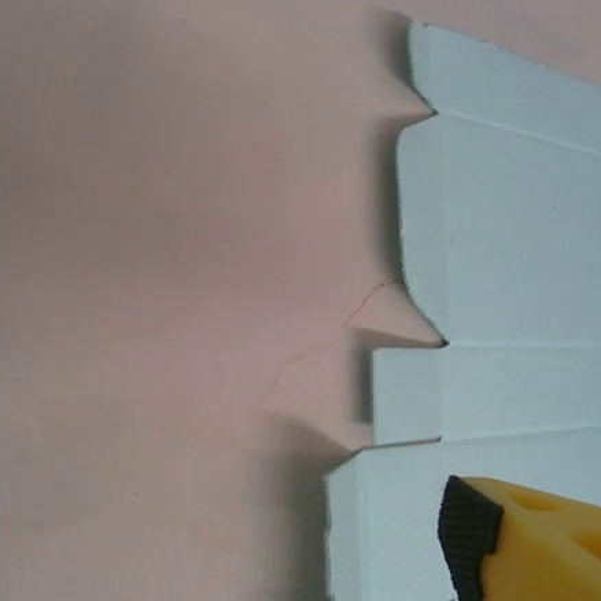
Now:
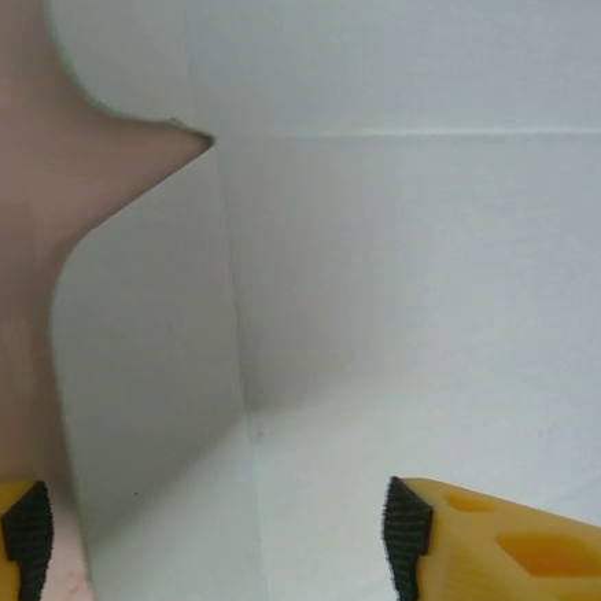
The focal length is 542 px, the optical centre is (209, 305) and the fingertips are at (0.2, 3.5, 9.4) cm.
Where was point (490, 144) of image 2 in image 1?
[551, 147]
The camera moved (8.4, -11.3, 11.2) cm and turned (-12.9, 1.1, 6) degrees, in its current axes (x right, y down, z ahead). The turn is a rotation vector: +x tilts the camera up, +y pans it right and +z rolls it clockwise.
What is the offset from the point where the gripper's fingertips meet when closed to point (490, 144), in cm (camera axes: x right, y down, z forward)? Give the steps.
Same point in image 1: (551, 147)
Lens distortion: small
With the camera's turn undone = (551, 147) rotated by (12.9, -1.1, -6) degrees = (545, -34)
Disparity in y = -34 - 144 = -178 px
Pixels from centre = -34 - 305 = -339 px
Depth = (focal length * move down - pixels from centre * move ahead) / disparity = (542 * (-11.3) - (-339) * 11.2) / (-178) = (-6124.6 - (-3796.8)) / (-178) = -2327.8 / (-178) = 13.1 cm
Right of the camera = (x - centre x) * depth / focal length = (490 - 209) * 13.1 / 542 = 6.8 cm
Down from the camera = (y - centre y) * depth / focal length = (144 - 305) * 13.1 / 542 = -3.9 cm
Offset = (right, down, depth) - fingertips = (6.8, -3.9, 13.1) - (0.2, 3.5, 9.4) = (6.6, -7.4, 3.7) cm
Would the fingertips close on that exact spot? no
